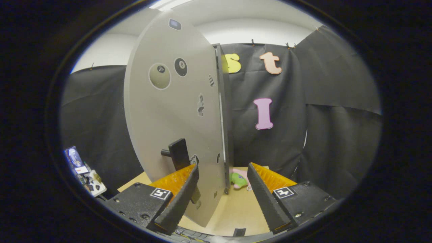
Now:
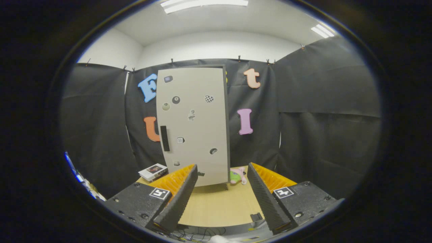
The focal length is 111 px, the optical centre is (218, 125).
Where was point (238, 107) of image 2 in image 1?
[255, 96]
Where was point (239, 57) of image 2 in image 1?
[252, 41]
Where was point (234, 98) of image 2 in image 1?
[250, 86]
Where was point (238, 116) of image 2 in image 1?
[255, 107]
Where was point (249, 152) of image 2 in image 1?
[267, 151]
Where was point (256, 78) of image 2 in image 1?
[276, 63]
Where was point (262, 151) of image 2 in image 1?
[283, 150]
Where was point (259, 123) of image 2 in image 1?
[281, 116]
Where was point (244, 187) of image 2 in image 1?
[249, 193]
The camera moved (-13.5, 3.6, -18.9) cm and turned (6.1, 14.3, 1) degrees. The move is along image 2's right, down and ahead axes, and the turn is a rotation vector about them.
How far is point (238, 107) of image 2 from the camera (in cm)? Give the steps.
Match in image 1: (255, 96)
Lens distortion: too large to triangulate
Estimated depth ≈ 127.5 cm
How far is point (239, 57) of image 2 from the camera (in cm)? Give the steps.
Match in image 1: (252, 41)
Lens distortion: too large to triangulate
Estimated depth ≈ 120.9 cm
